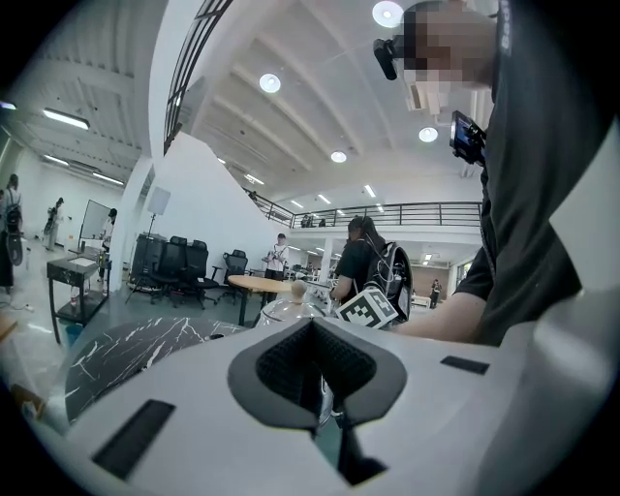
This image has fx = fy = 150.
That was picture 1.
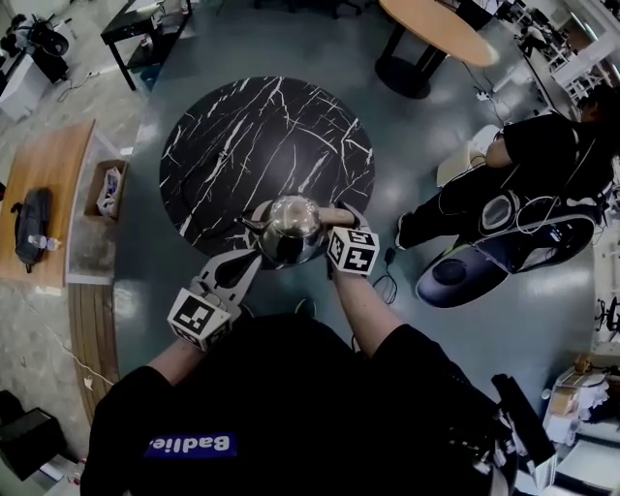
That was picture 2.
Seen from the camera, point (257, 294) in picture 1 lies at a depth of 4.13 metres.
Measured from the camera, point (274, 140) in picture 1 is 5.36 metres away.
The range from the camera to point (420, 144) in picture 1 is 3.85 metres.
